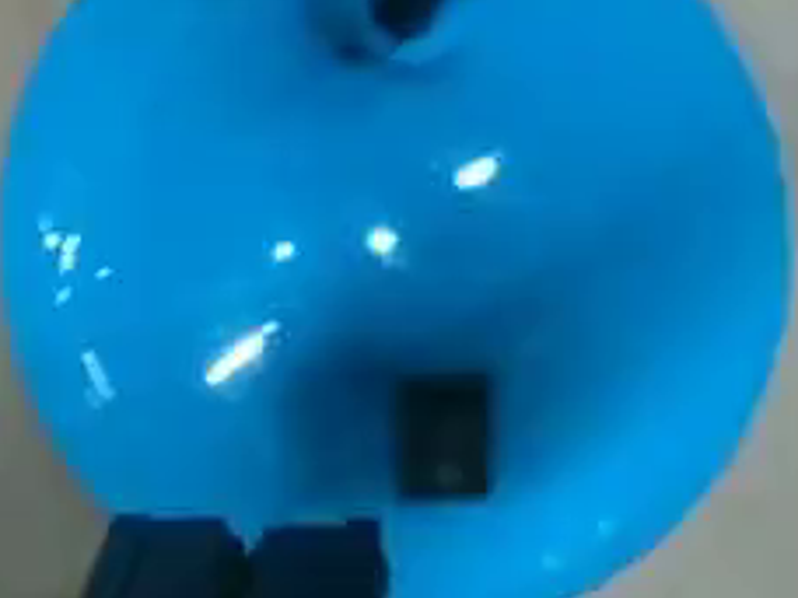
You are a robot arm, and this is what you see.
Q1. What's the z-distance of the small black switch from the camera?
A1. 8 inches

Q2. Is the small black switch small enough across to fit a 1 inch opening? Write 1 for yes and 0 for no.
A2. 1

